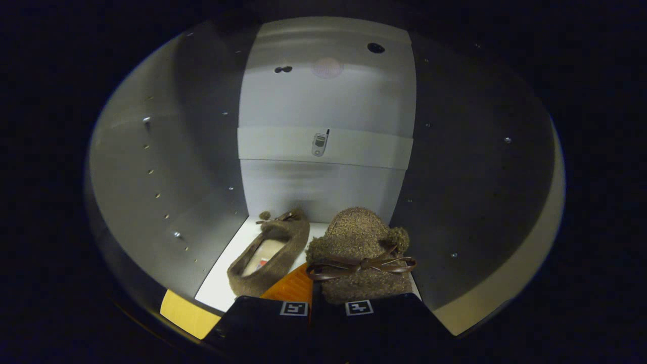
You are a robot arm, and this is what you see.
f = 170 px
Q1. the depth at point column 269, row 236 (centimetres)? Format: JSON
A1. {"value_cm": 25.8}

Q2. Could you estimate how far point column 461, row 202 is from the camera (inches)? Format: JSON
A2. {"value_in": 5.7}

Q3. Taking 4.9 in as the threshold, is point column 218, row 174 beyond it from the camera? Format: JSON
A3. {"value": true}

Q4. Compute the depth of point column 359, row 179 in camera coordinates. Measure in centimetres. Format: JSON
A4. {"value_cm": 31.8}

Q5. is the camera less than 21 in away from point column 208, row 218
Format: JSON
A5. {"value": true}

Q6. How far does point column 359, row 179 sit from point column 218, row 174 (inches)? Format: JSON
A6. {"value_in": 10.3}

